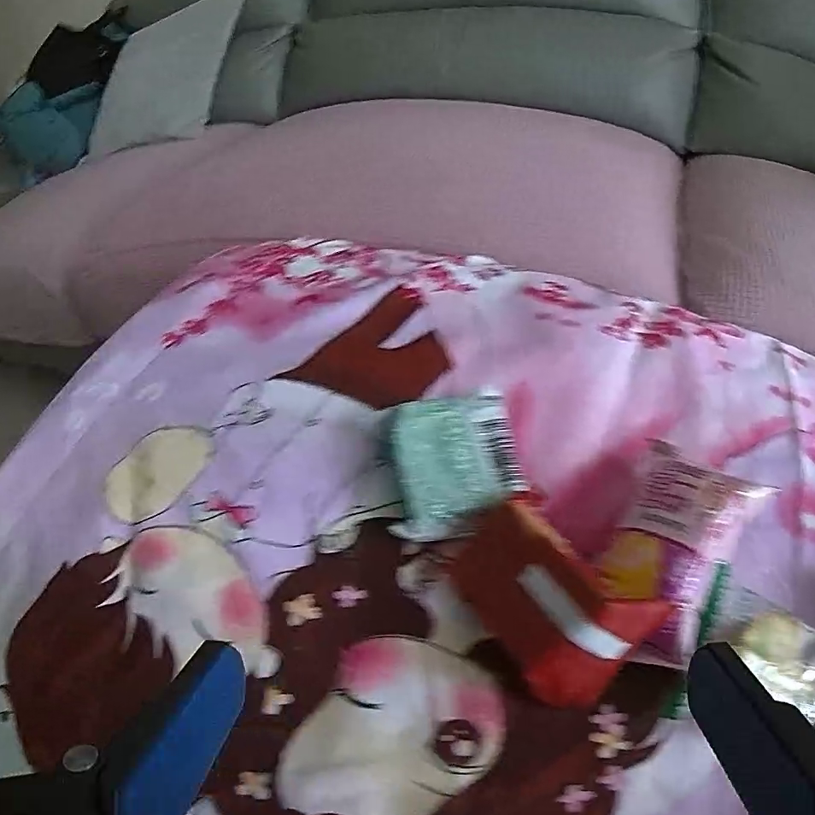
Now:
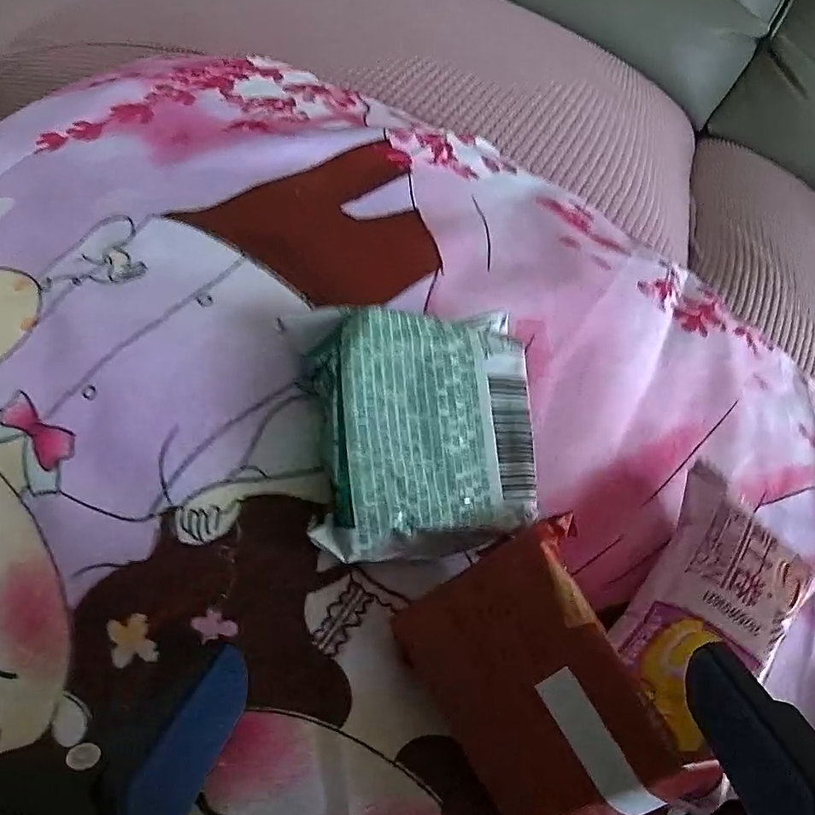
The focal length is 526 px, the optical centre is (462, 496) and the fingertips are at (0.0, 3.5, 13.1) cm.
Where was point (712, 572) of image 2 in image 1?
[646, 500]
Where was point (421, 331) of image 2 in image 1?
[433, 409]
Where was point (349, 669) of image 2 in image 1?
[431, 605]
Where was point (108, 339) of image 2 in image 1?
[261, 454]
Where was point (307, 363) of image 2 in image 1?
[383, 443]
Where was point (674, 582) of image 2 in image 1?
[630, 514]
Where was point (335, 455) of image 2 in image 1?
[400, 485]
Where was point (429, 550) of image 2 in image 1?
[466, 527]
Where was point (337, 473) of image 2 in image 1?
[405, 497]
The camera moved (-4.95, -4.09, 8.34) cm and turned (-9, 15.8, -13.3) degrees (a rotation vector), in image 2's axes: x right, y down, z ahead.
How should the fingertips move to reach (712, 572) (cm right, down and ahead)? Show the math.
Same point in image 1: (646, 500)
Lens distortion: large, but it has little effect on this depth
Without the rotation = (646, 500) rotated by (9, -15.8, 13.3) degrees = (499, 443)
Parallax in x = 499 − 712 = -213 px
Pixels from centre = 499 − 462 = 37 px
Depth = (focal length × move right − pixels from centre × move ahead) ÷ parallax = (526 × (-4.95) − 37 × 8.34) ÷ (-213) = (-2603.7 − 308.58) ÷ (-213) = -2912.28 ÷ (-213) = 13.7 cm
Right of the camera ≈ 7.1 cm
Down from the camera ≈ 2.2 cm
From the fingertips = (right, down, depth) − fingertips = (7.1, 2.2, 13.7) − (0.0, 3.5, 13.1) = (7.1, -1.3, 0.6) cm
Would the fingertips close on that exact spot? no
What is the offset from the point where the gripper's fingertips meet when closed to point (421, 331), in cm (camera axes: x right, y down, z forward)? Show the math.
Same point in image 1: (433, 409)
Lens distortion: small
Without the rotation = (433, 409) rotated by (9, -15.8, 13.3) degrees = (312, 292)
Parallax in x = 312 − 421 = -109 px
Pixels from centre = 312 − 462 = -150 px
Depth = (focal length × move right − pixels from centre × move ahead) ÷ parallax = (526 × (-4.95) − (-150) × 8.34) ÷ (-109) = (-2603.7 − (-1251)) ÷ (-109) = -1352.7 ÷ (-109) = 12.4 cm
Right of the camera = (x − centre x) × depth ÷ focal length = (421 − 462) × 12.4 ÷ 526 = -1.0 cm
Down from the camera = (y − centre y) × depth ÷ focal length = (331 − 496) × 12.4 ÷ 526 = -3.9 cm
From the fingertips = (right, down, depth) − fingertips = (-1.0, -3.9, 12.4) − (0.0, 3.5, 13.1) = (-1.0, -7.4, -0.7) cm
Would the fingertips close on that exact spot? no
